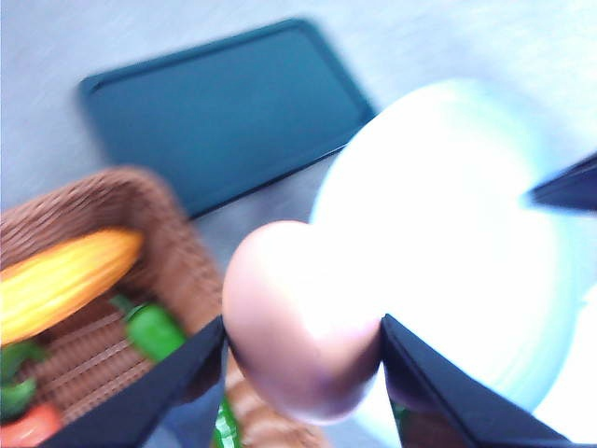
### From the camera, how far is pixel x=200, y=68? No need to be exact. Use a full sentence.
The distance between the lens and pixel x=200, y=68 is 438 millimeters.

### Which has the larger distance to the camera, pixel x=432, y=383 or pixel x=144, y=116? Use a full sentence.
Comparing how far pixel x=432, y=383 and pixel x=144, y=116 are from the camera, the farther is pixel x=144, y=116.

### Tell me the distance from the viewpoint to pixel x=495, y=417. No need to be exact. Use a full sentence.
Relative to the camera, pixel x=495, y=417 sits at a depth of 74 millimeters.

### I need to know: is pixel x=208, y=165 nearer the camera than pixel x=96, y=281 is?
no

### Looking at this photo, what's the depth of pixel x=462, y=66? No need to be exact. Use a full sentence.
The estimated depth of pixel x=462, y=66 from the camera is 553 millimeters.

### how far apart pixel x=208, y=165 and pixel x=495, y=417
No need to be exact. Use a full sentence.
The straight-line distance between pixel x=208, y=165 and pixel x=495, y=417 is 358 millimeters.

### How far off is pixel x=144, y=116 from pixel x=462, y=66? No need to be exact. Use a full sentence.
Pixel x=462, y=66 and pixel x=144, y=116 sit about 398 millimeters from each other.

